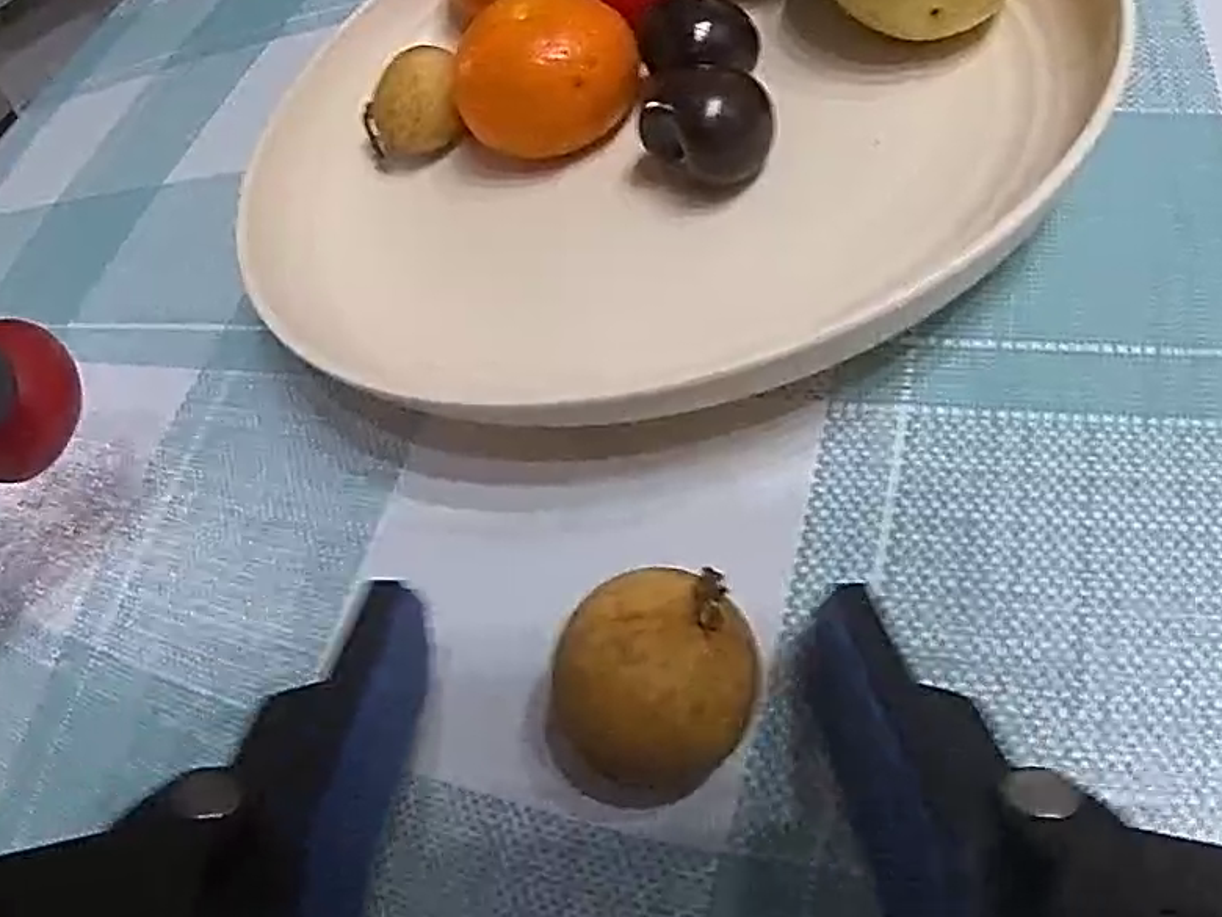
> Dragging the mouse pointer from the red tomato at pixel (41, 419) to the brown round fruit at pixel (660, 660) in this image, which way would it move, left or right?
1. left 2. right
2.
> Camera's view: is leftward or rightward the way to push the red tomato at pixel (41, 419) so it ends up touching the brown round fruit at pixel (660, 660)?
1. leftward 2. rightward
2.
